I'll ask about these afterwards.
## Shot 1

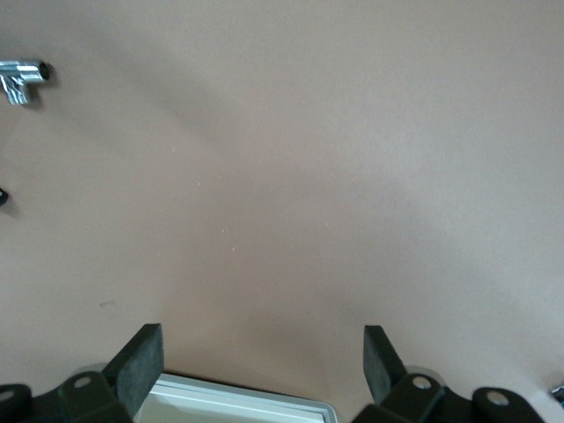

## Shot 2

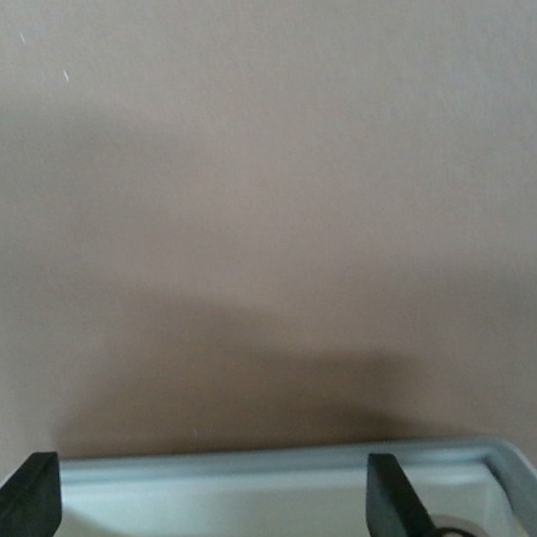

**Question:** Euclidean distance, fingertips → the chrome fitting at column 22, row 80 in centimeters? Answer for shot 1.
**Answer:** approximately 31 cm

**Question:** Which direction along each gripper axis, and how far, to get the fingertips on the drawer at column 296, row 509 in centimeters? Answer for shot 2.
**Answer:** 4 cm to the right, 7 cm down and 12 cm forward

